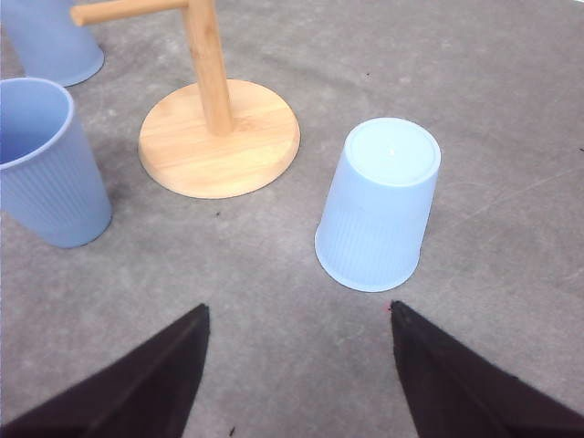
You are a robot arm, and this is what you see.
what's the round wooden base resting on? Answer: it's resting on a grey, stone-like surface.
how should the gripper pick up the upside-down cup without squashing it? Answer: close the fingers gently around its sides and lift it straight up.
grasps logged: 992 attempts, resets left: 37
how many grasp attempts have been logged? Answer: 992 attempts
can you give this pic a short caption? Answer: blue cups and a wooden stand on a grey surface, seen from a gripper.
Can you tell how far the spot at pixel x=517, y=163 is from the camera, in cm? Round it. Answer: 39 centimetres
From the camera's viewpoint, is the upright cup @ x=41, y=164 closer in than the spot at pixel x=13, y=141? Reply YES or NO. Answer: YES
